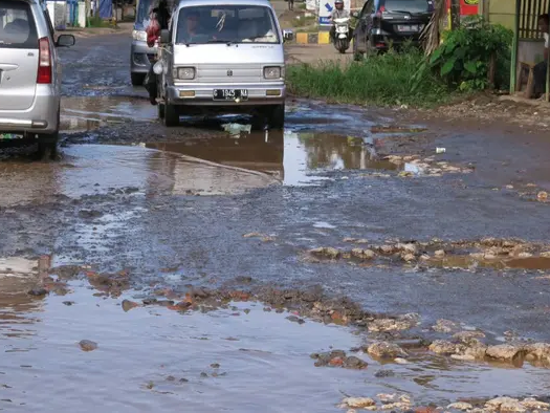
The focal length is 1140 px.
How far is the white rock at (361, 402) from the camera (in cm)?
484.4
